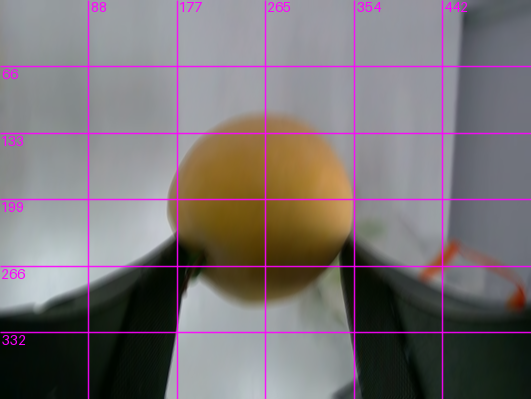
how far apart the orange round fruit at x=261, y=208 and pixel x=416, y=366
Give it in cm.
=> The distance of the orange round fruit at x=261, y=208 from pixel x=416, y=366 is about 6.3 cm.
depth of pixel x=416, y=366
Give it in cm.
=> The z-distance from the camera to pixel x=416, y=366 is 7.4 cm.
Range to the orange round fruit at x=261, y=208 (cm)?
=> From the viewpoint of this photo, the orange round fruit at x=261, y=208 is 11.2 cm away.
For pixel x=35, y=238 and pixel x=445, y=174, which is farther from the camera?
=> In this photo, of pixel x=35, y=238 and pixel x=445, y=174, the more distant one is pixel x=445, y=174.
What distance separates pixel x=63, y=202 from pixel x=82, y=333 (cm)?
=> The 3D distance between pixel x=63, y=202 and pixel x=82, y=333 comes to 21.3 cm.
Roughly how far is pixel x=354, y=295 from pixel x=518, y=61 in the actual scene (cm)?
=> The direct distance between pixel x=354, y=295 and pixel x=518, y=61 works out to 78.0 cm.
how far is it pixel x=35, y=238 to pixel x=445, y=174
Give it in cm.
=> distance from pixel x=35, y=238 to pixel x=445, y=174 is roughly 71.5 cm
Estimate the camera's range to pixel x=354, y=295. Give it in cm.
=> The range from the camera to pixel x=354, y=295 is 12.5 cm.
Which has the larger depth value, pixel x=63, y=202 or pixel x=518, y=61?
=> In terms of distance to the camera, between pixel x=63, y=202 and pixel x=518, y=61 the larger belongs to pixel x=518, y=61.
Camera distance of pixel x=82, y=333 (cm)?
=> The distance between the lens and pixel x=82, y=333 is 6.3 cm.
